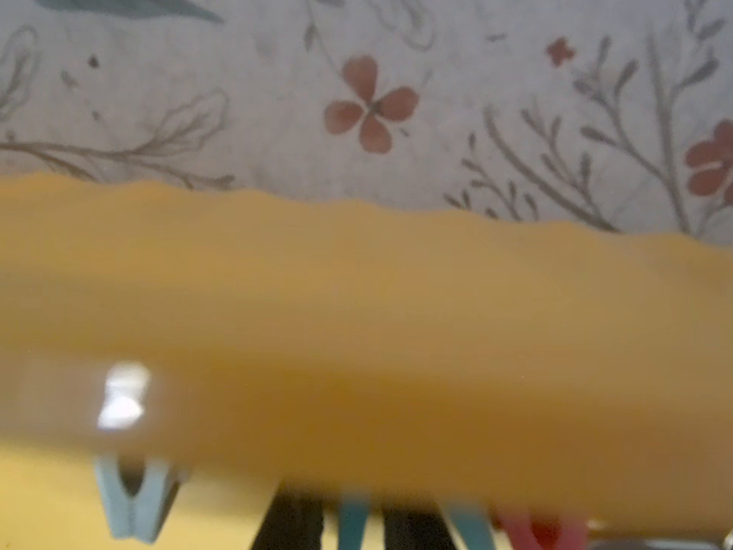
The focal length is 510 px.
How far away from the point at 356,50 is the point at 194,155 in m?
0.032

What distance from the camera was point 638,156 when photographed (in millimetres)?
83

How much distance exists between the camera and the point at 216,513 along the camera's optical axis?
4.17 inches

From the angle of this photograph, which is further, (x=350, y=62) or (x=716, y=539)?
(x=716, y=539)

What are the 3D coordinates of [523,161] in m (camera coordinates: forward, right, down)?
(0.083, 0.026, -0.018)

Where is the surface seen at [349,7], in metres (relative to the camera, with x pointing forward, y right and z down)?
(0.075, -0.003, -0.039)

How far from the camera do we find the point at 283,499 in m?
0.087

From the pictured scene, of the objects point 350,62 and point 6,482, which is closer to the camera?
point 350,62

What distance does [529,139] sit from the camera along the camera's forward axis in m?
0.082

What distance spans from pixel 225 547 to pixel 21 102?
88 millimetres

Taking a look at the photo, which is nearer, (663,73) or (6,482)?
(663,73)

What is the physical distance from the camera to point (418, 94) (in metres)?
0.080

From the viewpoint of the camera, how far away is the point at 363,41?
7.7 centimetres

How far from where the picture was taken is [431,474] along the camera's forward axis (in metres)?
0.066

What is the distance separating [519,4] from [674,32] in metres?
0.024

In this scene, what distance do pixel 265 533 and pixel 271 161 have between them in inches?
2.12

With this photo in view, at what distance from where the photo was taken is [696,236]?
0.286 ft

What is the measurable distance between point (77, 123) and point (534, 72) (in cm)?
7.6

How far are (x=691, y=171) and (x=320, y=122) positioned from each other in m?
0.061

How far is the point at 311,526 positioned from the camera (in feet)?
0.282

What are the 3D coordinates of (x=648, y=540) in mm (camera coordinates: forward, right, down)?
(104, 53, 46)
